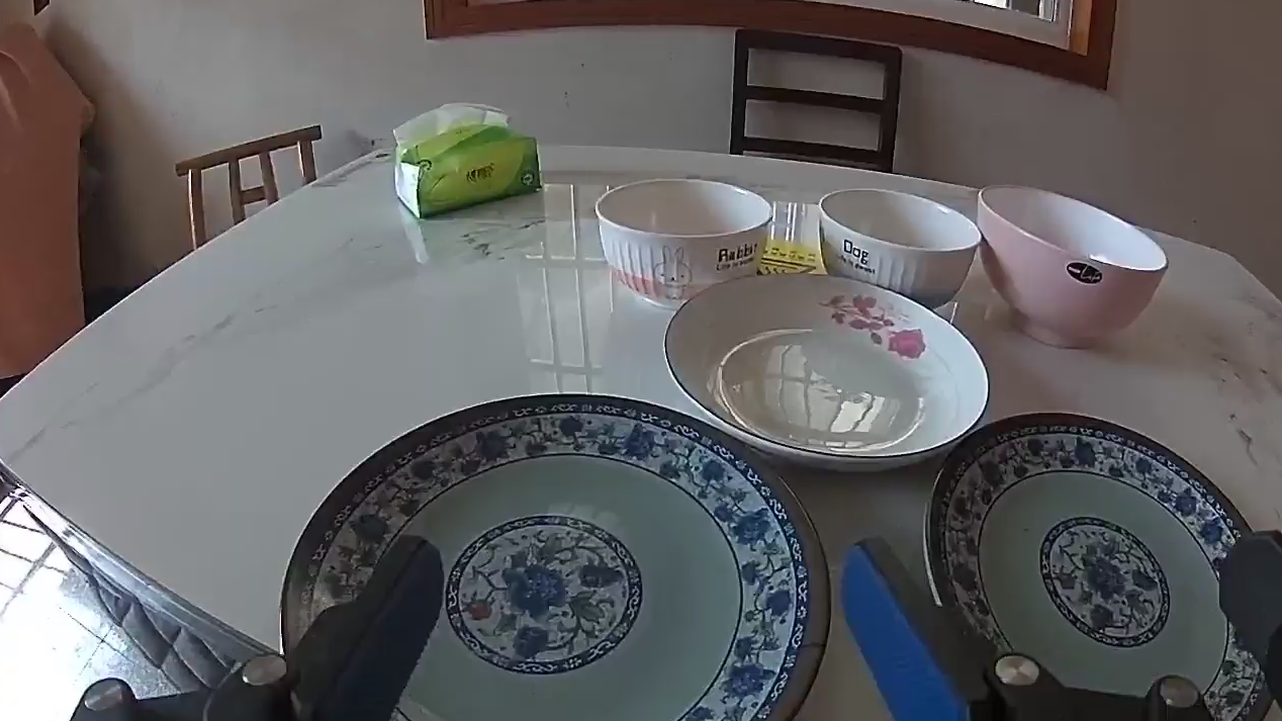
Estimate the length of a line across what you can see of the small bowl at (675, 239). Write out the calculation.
Real span ~ 9.5 cm
Edges: (602, 242), (763, 242)
Span in the image = 763 - 602 = 161 px
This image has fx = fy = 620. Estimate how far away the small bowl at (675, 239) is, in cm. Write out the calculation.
Depth = focal length * real span / span in the image = 620 * 9.5 / 161 = 36.6 cm
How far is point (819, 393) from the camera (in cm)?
31.2
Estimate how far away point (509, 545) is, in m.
0.226
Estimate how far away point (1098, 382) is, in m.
0.318
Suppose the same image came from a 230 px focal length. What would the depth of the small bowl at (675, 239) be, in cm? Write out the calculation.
Depth = focal length * real span / span in the image = 230 * 9.5 / 161 = 13.6 cm
